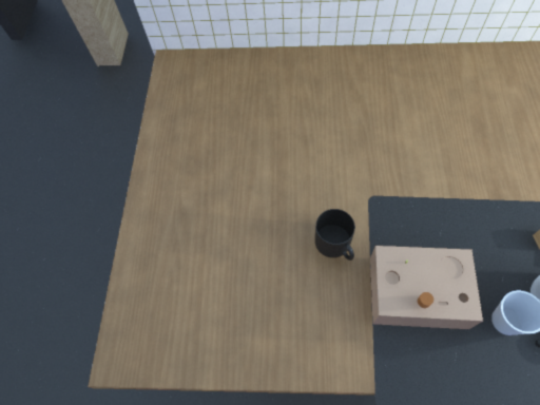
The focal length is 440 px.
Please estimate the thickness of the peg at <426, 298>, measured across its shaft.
26 mm

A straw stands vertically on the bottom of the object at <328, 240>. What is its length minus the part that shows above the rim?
79 mm

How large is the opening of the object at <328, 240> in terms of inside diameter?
80 mm

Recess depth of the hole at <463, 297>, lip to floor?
15 mm

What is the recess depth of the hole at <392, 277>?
8 mm

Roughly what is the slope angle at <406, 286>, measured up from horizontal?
0 degrees

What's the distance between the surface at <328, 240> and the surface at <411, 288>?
213 mm

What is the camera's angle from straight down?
28 degrees

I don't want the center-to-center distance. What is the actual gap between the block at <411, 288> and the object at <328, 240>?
41 mm

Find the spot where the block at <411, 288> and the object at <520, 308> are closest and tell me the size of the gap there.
36 mm

